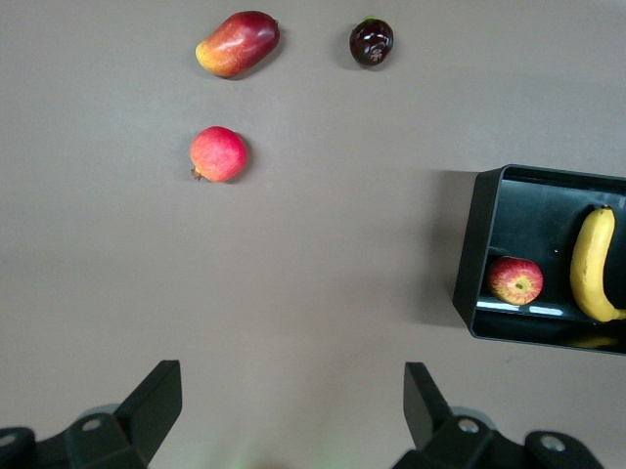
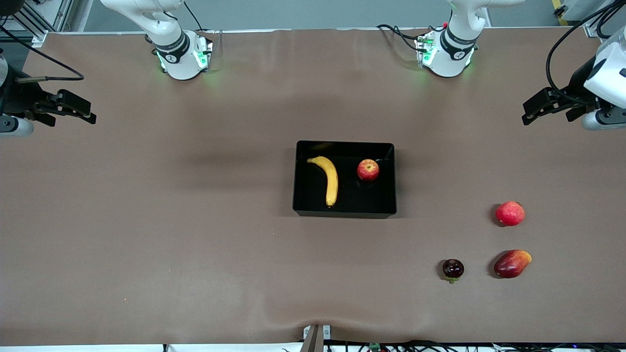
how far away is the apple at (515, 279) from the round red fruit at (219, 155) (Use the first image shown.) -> 18.2 inches
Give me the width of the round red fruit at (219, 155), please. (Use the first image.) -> 3.2 inches
